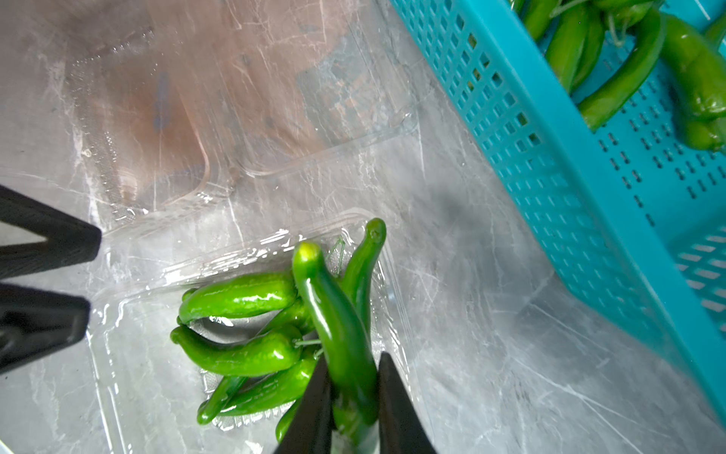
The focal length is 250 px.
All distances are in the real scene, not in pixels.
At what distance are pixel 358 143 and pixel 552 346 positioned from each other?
7.90 inches

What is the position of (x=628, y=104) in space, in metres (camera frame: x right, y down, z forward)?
(0.203, -0.081, 0.188)

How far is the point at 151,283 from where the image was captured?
7.71 inches

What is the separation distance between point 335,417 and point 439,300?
133 mm

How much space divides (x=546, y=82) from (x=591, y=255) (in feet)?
0.306

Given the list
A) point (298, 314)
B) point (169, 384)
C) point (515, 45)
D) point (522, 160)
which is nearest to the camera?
point (515, 45)

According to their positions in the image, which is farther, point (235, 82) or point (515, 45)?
point (235, 82)

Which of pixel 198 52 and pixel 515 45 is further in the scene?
pixel 198 52

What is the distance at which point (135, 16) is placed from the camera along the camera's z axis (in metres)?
0.207

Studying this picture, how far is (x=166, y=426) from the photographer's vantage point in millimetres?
190

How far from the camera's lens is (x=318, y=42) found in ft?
0.662

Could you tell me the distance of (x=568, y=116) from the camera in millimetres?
88

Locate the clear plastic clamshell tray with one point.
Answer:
(129,365)

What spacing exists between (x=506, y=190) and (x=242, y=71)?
223mm

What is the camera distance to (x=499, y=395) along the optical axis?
0.185m

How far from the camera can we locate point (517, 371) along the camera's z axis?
0.186 metres

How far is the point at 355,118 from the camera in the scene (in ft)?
0.649

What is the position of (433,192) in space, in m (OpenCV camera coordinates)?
(0.059, -0.021, 0.194)
